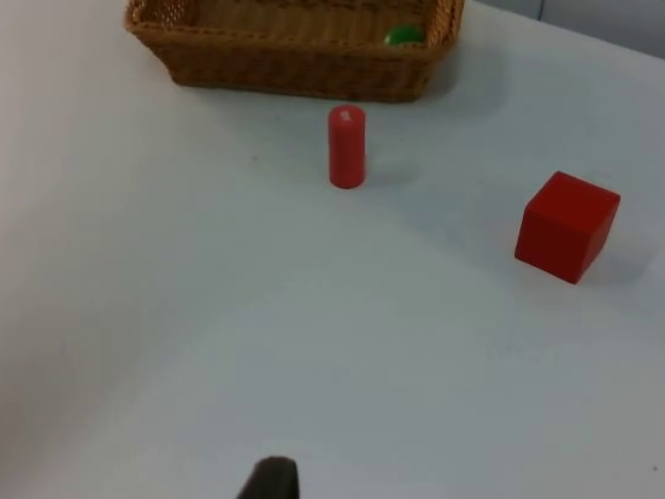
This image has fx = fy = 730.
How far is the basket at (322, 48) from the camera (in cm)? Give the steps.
Physical size ≈ 25.9 cm
Opposite edges: (152, 51), (447, 51)
Apparent size = 447 - 152 = 295 px
Depth = focal length × physical size / apparent size = 730 × 25.9 / 295 = 64.1 cm
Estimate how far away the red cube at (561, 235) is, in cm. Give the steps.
Physical size ≈ 6.6 cm
Opposite edges: (547, 270), (583, 181)
Apparent size = √((583 - 547)² + (270 - 181)²) = 96 px
Depth = focal length × physical size / apparent size = 730 × 6.6 / 96 = 50.2 cm
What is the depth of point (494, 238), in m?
0.56
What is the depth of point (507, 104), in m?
0.67
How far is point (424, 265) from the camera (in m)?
0.54
